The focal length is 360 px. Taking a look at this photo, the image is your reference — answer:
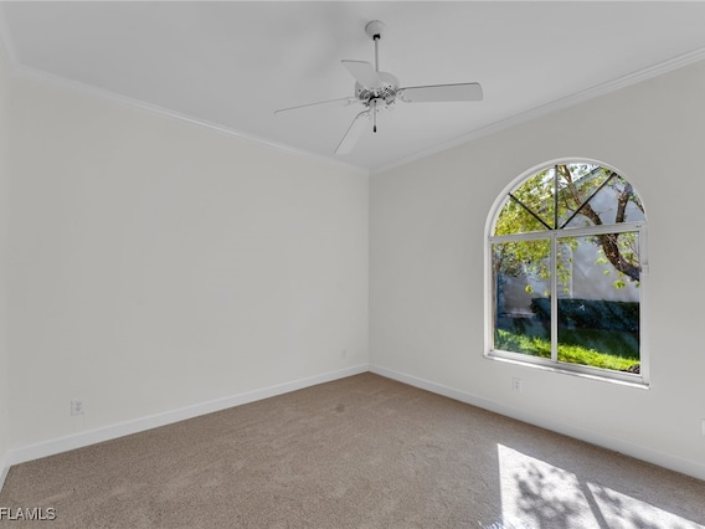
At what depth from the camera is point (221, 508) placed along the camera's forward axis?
2041 millimetres

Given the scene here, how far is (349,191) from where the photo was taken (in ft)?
15.1

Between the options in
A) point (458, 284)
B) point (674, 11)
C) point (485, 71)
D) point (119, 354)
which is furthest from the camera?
point (458, 284)

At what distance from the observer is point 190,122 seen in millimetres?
3314

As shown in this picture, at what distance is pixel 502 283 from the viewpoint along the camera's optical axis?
3488 mm

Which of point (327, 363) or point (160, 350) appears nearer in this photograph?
point (160, 350)

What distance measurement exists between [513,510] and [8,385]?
3.28 meters

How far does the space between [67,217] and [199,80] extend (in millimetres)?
1410

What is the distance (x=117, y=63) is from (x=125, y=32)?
40cm

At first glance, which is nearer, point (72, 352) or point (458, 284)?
point (72, 352)

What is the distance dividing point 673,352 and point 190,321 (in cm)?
376

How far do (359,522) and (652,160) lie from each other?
9.90 feet

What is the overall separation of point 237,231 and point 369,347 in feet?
7.53

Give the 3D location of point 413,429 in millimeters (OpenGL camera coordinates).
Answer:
(529, -1399, -3016)

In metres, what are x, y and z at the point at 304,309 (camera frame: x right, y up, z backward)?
(-0.54, -0.52, -4.12)

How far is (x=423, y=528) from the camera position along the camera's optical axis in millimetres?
1843

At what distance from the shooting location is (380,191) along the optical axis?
15.3ft

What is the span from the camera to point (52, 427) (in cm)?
265

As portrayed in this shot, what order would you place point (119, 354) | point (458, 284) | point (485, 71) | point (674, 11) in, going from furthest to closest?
point (458, 284), point (119, 354), point (485, 71), point (674, 11)

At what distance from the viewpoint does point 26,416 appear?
8.41ft

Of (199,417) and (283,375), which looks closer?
(199,417)

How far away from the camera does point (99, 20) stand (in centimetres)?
209

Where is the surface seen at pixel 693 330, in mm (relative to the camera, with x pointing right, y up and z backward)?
(2242, -437, -2251)
